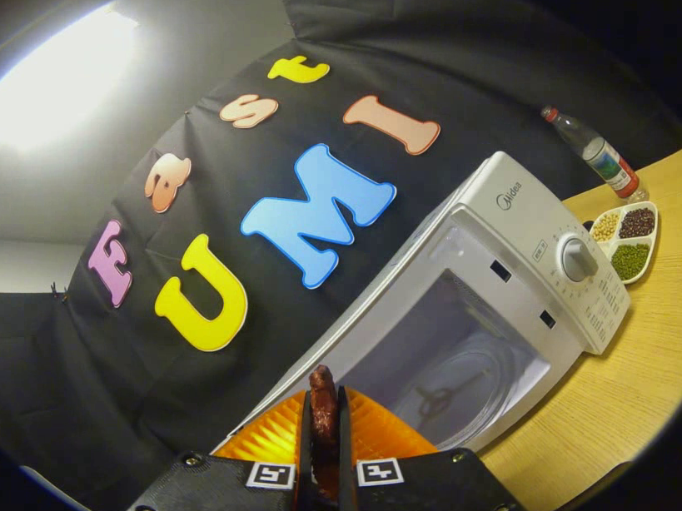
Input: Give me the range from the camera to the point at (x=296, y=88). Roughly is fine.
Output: 829 millimeters.
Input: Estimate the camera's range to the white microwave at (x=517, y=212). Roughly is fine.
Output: 171 millimeters.
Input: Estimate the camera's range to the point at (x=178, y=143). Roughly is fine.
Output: 874 millimeters.
